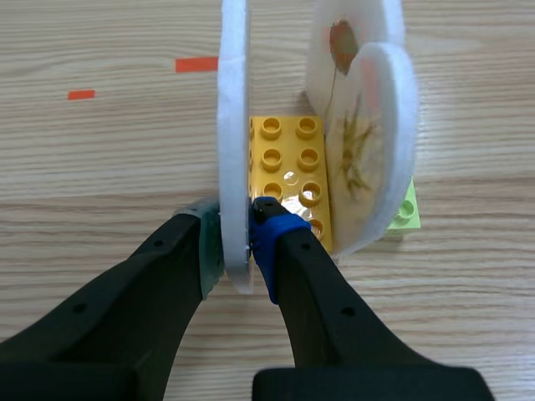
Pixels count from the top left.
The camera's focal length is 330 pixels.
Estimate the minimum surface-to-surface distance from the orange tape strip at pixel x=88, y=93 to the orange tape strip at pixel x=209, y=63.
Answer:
47 mm
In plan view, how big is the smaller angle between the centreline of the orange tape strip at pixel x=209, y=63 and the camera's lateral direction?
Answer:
1°
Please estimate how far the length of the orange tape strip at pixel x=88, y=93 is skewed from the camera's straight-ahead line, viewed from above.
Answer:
90°
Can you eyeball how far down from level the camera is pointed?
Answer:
73°
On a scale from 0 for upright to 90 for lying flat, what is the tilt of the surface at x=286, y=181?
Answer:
87°
